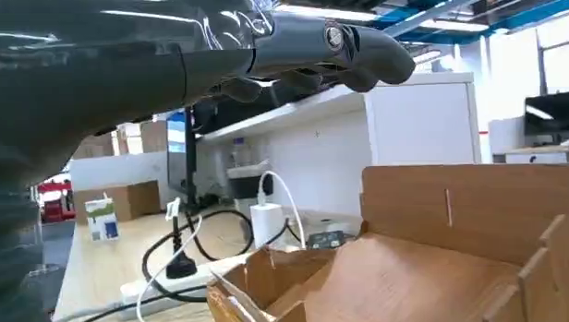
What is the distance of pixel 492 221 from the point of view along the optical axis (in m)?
0.24

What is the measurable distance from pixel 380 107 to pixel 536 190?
1.078ft

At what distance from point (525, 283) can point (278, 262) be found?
0.21 metres

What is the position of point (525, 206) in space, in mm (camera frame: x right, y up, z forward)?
(140, -26, 220)

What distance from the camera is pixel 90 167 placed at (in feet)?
5.30

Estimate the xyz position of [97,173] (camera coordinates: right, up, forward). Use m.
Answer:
(-0.740, -0.053, 1.617)

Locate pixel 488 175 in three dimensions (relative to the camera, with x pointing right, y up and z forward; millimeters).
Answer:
(128, -9, 241)

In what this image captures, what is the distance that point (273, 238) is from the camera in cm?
52.7

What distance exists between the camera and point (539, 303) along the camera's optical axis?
0.15 metres

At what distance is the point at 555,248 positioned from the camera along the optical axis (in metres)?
0.16

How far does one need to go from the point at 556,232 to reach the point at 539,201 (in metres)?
0.05

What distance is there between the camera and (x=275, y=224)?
549 mm

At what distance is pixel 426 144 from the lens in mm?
561

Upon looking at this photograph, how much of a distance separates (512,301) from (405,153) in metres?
0.41

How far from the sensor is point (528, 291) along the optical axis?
152 millimetres

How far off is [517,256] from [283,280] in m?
0.18

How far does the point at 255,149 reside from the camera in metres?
1.32
